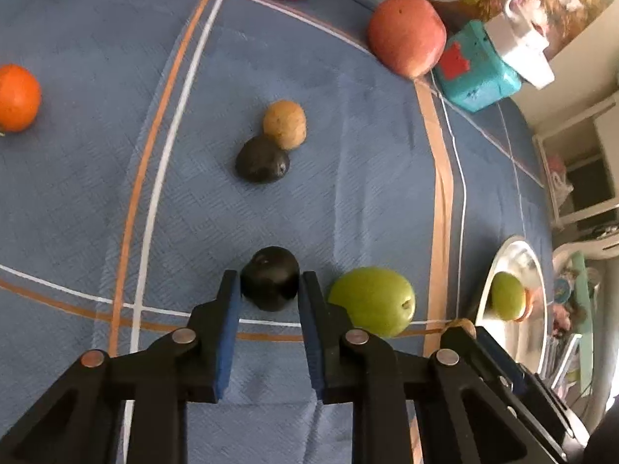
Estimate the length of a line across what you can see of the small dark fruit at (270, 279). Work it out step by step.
Physical span ≈ 2.7 cm
Edges: (252, 302), (292, 254)
Span in the image = √((292 - 252)² + (302 - 254)²) = 62 px
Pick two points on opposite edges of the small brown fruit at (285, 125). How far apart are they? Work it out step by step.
Physical span ≈ 2.3 cm
Edges: (262, 125), (306, 125)
Span in the image = 306 - 262 = 44 px
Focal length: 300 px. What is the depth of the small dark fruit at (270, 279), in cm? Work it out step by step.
Depth = focal length · physical span / span in the image = 300 · 2.7 / 62 = 13.1 cm
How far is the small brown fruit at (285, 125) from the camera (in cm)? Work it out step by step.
Depth = focal length · physical span / span in the image = 300 · 2.3 / 44 = 15.7 cm
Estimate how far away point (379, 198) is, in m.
0.191
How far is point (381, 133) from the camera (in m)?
0.207
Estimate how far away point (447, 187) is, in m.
0.222
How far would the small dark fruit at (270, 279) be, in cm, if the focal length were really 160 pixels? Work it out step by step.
Depth = focal length · physical span / span in the image = 160 · 2.7 / 62 = 7.0 cm
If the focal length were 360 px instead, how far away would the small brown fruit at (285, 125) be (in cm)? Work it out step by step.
Depth = focal length · physical span / span in the image = 360 · 2.3 / 44 = 18.8 cm
